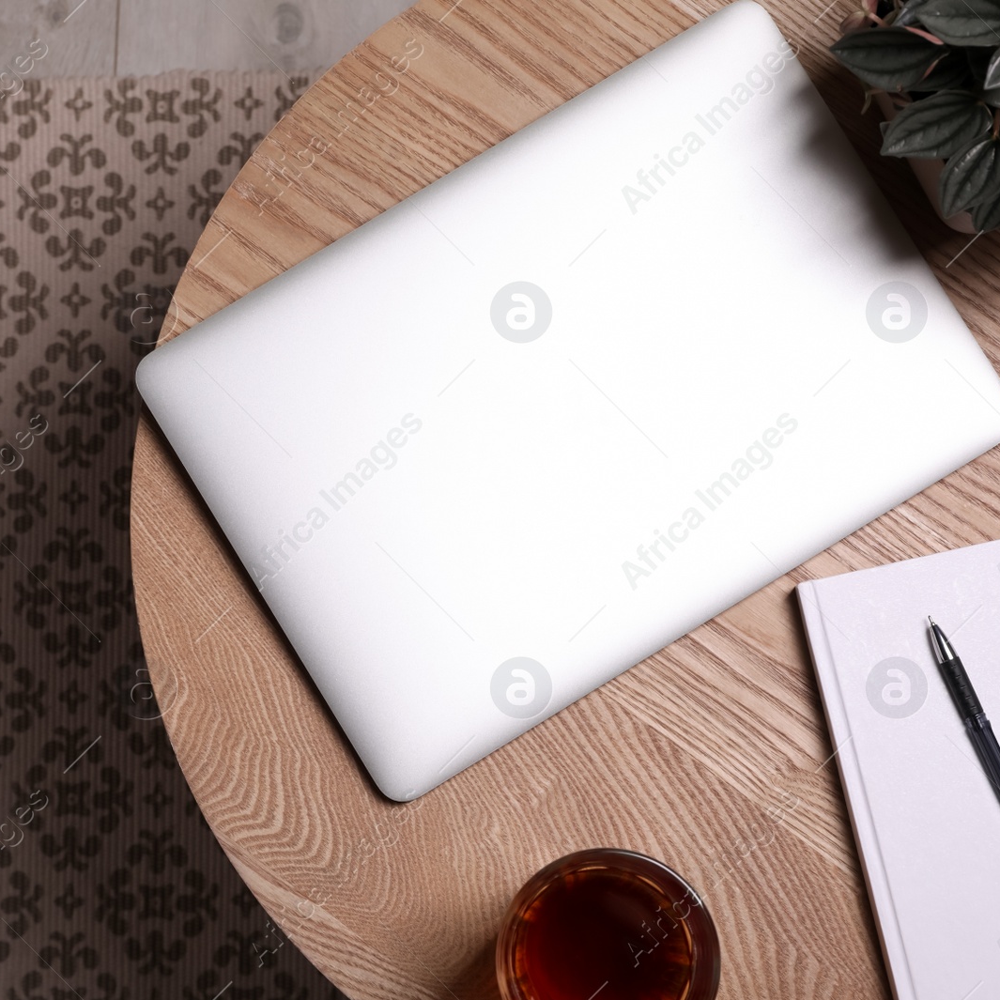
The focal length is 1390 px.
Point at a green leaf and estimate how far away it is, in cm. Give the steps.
Pixel: (887, 55)
Edges: (830, 50), (939, 59)
Size in the image = sqrt((939 - 830)**2 + (59 - 50)**2) = 109 px
Physical size ~ 4.4 cm
Distance = focal length * physical size / size in the image = 1390 * 4.4 / 109 = 56.1 cm
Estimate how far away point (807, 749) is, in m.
0.62
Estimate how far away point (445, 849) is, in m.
0.61
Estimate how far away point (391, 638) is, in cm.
58.5
